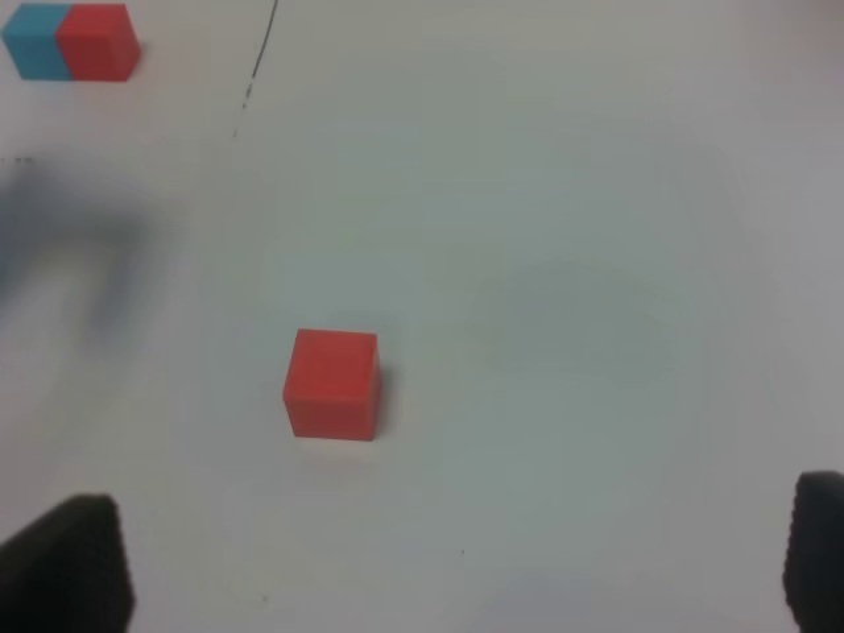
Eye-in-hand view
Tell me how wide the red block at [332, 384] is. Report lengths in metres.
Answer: roughly 0.042 m
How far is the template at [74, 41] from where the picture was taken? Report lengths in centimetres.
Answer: roughly 50.9 cm
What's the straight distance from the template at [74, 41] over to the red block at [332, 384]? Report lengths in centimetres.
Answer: roughly 32.2 cm
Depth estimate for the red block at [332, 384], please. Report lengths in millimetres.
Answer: roughly 335 mm
